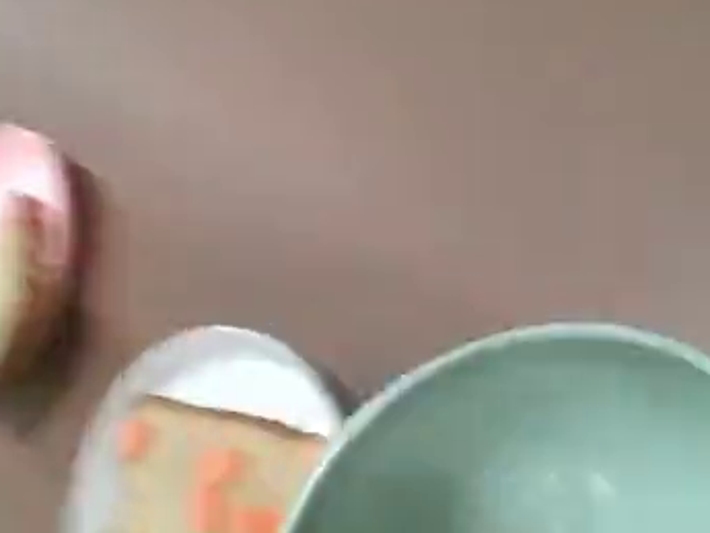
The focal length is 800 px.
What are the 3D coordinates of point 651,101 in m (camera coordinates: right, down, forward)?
(0.111, -0.061, 0.310)

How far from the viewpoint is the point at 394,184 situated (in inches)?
14.63

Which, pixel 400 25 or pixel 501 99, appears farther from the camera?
pixel 400 25

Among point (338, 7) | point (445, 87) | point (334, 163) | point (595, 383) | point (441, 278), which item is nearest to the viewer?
point (595, 383)

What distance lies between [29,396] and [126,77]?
218mm

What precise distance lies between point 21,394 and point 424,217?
30.4cm

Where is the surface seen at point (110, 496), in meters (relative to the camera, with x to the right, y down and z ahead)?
(-0.127, 0.119, 0.398)

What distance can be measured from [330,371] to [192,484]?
0.272 ft

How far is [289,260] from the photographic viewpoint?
39.6 cm

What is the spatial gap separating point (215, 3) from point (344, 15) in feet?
0.37

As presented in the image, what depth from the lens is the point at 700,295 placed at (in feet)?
0.91

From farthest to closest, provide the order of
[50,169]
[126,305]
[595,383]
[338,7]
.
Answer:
[50,169], [126,305], [338,7], [595,383]

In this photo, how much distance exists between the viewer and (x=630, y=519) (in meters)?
0.16

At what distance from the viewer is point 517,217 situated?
0.33 m

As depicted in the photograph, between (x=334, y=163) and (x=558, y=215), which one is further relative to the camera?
(x=334, y=163)

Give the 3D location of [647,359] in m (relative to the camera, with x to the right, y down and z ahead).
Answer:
(0.054, 0.017, 0.149)

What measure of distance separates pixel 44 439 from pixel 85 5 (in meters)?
0.32

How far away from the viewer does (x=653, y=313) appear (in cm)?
28.3

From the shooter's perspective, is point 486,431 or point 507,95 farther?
point 507,95

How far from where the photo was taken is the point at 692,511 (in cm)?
15.8

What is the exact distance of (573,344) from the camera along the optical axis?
14.8 cm

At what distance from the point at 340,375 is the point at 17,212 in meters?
0.28

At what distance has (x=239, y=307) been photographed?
40.6 centimetres
